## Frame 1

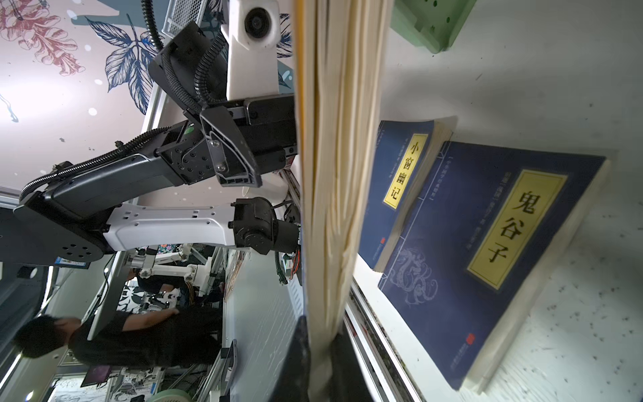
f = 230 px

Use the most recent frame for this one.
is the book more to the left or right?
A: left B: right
B: right
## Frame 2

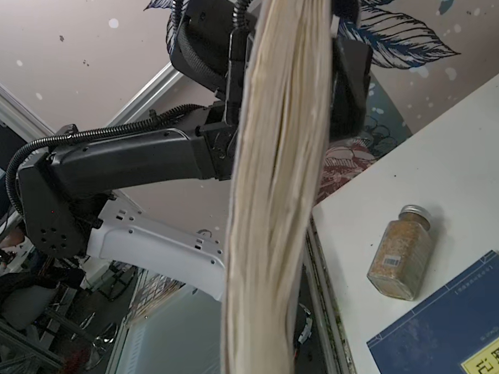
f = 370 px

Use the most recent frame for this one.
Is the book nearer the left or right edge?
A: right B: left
A: right
